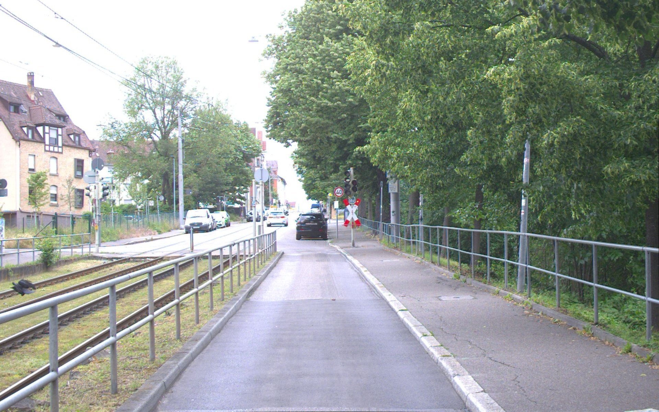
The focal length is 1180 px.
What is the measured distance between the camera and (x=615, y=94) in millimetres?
12461

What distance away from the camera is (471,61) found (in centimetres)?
1415

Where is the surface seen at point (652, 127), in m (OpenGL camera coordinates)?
(3.32, 0.76, -12.00)

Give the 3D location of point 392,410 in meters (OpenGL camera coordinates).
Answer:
(0.50, -1.58, -8.97)

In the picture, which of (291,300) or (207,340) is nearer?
(207,340)

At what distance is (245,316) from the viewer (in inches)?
675

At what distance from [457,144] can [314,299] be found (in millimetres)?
4212

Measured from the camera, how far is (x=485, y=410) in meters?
8.38

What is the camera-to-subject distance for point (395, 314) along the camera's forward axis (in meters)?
16.9

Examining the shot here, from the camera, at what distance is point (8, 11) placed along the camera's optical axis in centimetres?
4960

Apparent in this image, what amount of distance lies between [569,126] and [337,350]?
3814 millimetres

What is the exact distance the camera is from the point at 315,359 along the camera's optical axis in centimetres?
1184

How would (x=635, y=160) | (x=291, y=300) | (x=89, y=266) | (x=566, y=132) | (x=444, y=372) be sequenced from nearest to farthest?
(x=444, y=372), (x=635, y=160), (x=566, y=132), (x=291, y=300), (x=89, y=266)

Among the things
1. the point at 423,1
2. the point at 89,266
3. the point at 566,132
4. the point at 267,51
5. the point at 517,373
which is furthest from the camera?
the point at 267,51

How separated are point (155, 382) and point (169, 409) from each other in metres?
0.77

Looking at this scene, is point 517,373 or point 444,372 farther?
point 444,372

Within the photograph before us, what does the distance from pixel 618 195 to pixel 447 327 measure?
256 centimetres

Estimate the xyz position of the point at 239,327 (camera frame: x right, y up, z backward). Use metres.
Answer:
(-1.16, -1.64, -15.43)

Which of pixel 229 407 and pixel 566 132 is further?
pixel 566 132

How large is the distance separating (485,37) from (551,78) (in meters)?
2.09

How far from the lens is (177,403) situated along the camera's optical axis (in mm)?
9220

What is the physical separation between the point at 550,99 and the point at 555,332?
2699 mm

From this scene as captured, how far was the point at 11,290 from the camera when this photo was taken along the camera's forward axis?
109ft
